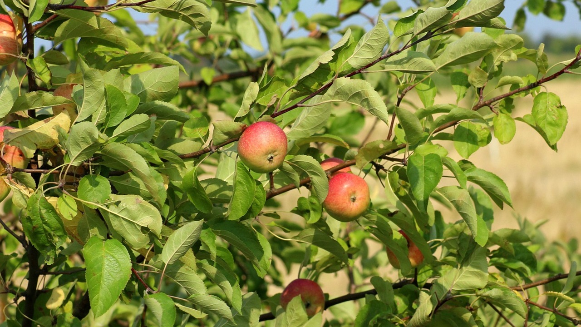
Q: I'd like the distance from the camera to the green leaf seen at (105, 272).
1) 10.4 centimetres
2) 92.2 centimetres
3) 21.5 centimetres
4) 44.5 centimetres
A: 2
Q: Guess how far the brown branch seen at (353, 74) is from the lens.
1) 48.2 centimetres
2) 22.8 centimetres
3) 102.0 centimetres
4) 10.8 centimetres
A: 3
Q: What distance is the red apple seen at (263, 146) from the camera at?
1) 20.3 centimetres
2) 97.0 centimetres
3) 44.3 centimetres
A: 2
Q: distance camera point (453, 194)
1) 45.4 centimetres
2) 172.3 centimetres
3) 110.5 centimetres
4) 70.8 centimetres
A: 3
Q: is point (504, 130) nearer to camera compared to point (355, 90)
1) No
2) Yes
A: 1
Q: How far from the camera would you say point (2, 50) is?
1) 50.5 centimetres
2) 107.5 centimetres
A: 2
